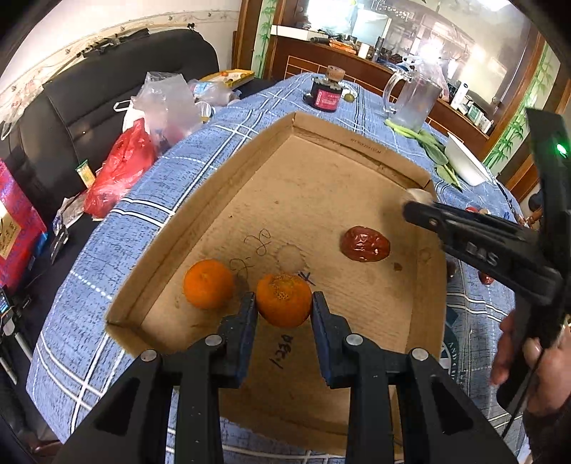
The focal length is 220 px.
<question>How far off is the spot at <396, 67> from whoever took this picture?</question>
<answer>Roughly 72.3 cm</answer>
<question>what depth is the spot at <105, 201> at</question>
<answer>Roughly 42.3 cm</answer>
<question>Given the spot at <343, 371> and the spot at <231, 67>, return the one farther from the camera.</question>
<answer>The spot at <231, 67></answer>
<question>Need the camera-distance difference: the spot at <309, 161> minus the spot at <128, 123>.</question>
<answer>Roughly -30.6 cm</answer>
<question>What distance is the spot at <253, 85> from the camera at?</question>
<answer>Roughly 90.2 cm</answer>
